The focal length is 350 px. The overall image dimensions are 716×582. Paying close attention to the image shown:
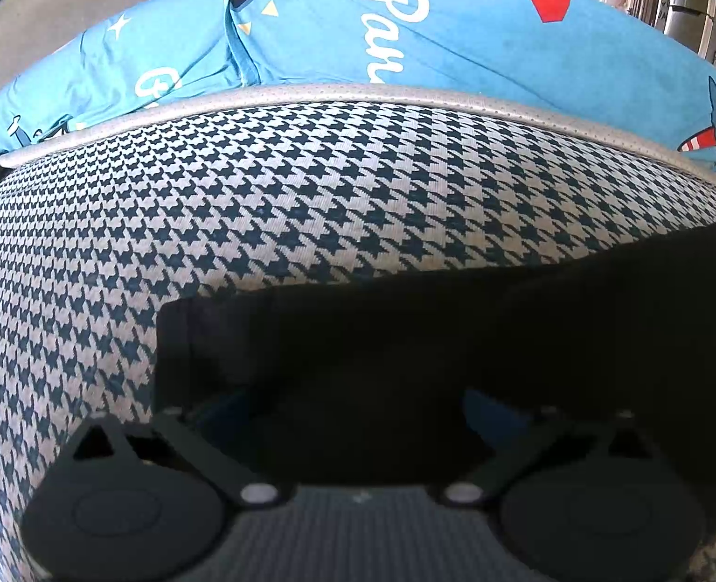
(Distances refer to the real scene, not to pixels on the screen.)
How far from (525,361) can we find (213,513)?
0.131 metres

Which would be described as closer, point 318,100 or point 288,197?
point 288,197

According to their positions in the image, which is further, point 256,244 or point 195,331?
point 256,244

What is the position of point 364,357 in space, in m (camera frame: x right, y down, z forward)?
(0.003, 0.027, 0.141)

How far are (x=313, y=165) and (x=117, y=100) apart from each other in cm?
35.4

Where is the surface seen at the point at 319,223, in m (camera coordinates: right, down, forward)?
(-0.023, -0.041, 0.207)

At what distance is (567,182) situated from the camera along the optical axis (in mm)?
226

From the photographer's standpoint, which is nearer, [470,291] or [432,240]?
[470,291]

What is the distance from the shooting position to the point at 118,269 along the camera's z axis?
7.80 inches

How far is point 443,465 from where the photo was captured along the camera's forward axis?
0.376ft

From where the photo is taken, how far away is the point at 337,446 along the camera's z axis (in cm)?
12.1

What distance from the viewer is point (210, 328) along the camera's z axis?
5.73 inches

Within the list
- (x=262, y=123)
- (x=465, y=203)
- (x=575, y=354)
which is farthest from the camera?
(x=262, y=123)

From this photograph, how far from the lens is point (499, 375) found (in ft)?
0.437

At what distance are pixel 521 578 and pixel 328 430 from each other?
98 millimetres

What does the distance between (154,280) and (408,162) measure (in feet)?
0.623

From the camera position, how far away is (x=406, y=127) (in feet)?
0.876

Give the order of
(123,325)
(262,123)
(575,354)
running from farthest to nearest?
(262,123) > (123,325) > (575,354)

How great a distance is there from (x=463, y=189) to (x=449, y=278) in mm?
93

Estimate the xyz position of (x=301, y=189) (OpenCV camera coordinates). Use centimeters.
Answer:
(-3.8, -6.9, 22.6)

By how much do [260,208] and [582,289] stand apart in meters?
0.198

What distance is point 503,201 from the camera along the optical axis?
0.697 ft

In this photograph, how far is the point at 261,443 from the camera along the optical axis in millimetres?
124
